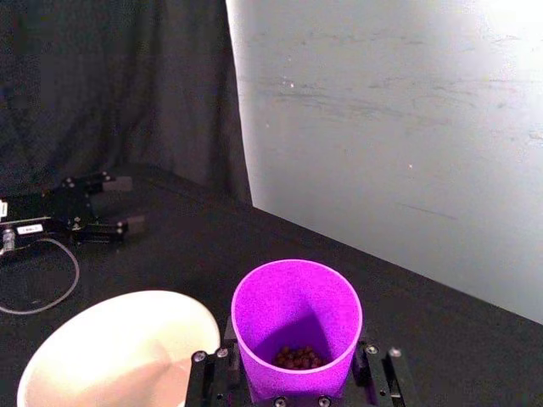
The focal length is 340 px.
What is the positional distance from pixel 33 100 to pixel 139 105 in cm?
22.6

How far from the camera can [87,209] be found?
0.375m

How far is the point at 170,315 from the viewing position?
0.986 feet

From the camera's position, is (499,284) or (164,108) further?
(164,108)

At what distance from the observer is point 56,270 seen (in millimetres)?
462

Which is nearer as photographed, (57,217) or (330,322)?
(330,322)

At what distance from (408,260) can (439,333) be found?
1.477 ft

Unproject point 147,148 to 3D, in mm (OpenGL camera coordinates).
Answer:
(-333, 149, -899)

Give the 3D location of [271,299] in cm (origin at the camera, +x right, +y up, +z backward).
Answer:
(0.0, -4.7, -16.3)

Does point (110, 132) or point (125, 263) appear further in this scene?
point (110, 132)

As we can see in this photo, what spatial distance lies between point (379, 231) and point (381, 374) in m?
0.710

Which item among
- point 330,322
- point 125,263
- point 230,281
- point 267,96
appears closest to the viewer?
point 330,322

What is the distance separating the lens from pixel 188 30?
2.643ft

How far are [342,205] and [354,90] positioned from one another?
0.923ft

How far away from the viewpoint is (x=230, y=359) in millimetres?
135

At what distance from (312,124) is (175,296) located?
0.628 metres

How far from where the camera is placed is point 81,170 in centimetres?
80.2

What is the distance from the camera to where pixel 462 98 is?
59.2 centimetres

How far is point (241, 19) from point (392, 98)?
18.36 inches

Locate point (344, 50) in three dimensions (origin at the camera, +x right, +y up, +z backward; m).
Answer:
(0.158, 0.328, -0.709)

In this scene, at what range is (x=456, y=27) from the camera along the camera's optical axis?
56.3 centimetres

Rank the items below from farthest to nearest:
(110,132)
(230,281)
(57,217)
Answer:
1. (110,132)
2. (230,281)
3. (57,217)

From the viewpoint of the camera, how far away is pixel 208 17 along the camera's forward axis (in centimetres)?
79.4
